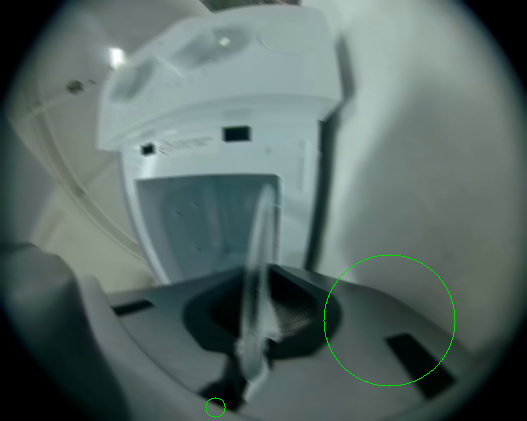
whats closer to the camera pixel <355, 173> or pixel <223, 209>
pixel <355, 173>

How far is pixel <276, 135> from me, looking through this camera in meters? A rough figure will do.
0.09 m

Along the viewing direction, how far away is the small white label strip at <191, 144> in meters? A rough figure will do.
0.09 m

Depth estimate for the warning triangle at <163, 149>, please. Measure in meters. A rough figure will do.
0.09 m

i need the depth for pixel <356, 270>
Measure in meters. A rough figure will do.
0.06 m

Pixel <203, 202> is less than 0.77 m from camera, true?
yep

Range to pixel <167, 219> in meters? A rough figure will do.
0.17 m

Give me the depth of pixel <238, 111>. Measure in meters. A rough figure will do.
0.07 m

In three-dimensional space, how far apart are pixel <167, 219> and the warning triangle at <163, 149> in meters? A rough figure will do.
0.13 m

